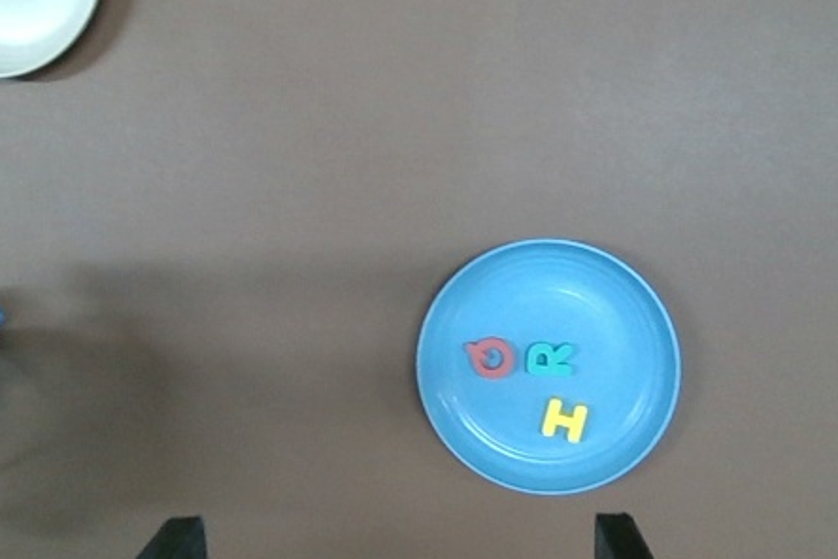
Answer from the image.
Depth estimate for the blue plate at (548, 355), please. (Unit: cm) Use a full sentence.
The distance from the camera to the blue plate at (548, 355) is 56.4 cm.
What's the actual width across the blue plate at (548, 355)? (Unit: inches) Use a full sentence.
From the image, the width of the blue plate at (548, 355) is estimated at 7.8 in.
